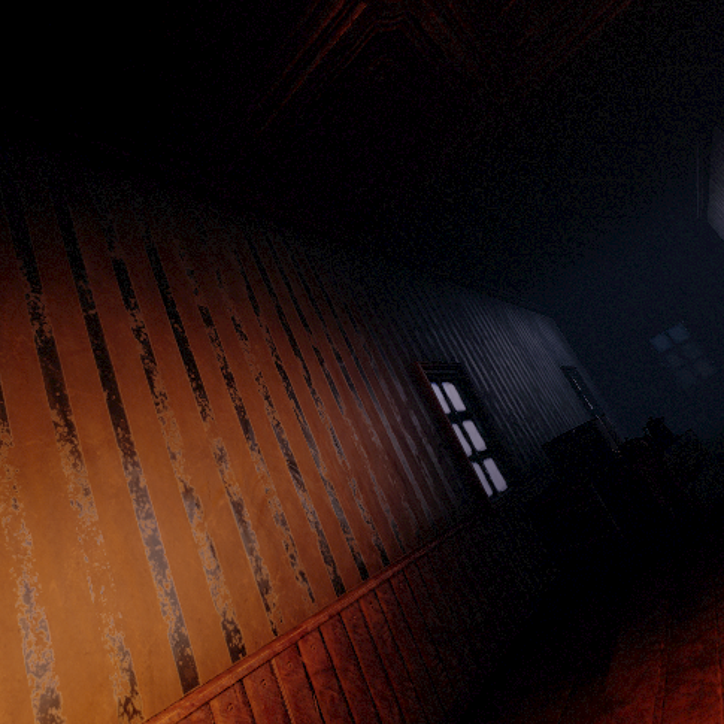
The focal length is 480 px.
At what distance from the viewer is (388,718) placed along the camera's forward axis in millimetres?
2355

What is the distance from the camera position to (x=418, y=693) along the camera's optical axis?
2.56 metres

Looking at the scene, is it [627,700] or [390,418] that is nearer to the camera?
[627,700]

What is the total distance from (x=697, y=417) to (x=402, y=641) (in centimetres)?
1016

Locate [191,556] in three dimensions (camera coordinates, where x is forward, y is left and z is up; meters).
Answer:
(2.13, 0.72, -0.83)

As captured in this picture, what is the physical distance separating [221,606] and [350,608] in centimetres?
72

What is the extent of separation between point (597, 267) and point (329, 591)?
10.0 m

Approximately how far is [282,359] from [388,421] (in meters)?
1.05

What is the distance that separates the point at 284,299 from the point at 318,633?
2.24 meters

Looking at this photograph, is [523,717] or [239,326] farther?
[239,326]

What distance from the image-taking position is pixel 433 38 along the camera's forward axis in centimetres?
337

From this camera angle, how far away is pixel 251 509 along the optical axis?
97.3 inches

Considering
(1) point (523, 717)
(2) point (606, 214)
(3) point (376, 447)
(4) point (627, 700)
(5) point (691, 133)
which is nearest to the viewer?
(4) point (627, 700)

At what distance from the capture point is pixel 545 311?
1112 centimetres

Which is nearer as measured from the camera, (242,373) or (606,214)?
(242,373)

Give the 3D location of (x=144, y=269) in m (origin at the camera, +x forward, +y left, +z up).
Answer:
(2.80, 1.24, 0.53)

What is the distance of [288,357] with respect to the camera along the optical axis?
333 centimetres

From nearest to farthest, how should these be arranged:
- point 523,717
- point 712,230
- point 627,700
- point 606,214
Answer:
1. point 627,700
2. point 523,717
3. point 606,214
4. point 712,230

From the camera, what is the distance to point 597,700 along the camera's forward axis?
217 cm

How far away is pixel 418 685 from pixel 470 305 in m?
5.45

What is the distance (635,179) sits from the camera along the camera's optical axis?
6965 mm

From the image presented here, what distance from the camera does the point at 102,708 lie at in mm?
1663

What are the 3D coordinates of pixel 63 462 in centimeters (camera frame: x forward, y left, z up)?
(197, 117, -39)
